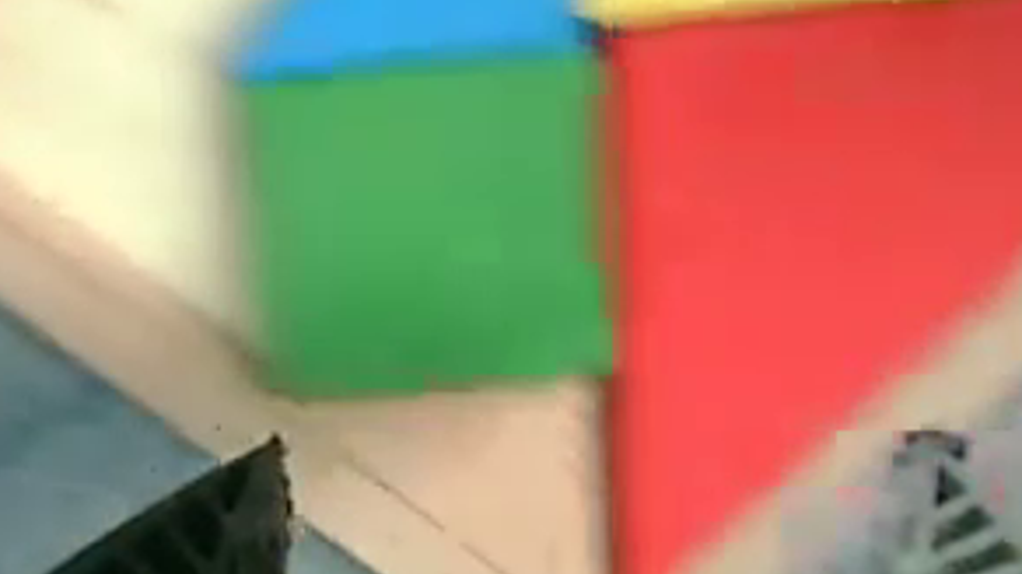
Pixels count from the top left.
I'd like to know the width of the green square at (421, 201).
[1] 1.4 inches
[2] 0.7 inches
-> 1
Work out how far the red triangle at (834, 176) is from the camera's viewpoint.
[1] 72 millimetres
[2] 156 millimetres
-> 2
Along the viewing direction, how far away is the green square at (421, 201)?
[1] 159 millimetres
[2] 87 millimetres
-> 1
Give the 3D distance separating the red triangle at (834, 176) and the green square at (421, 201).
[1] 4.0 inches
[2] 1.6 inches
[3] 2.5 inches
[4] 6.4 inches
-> 2
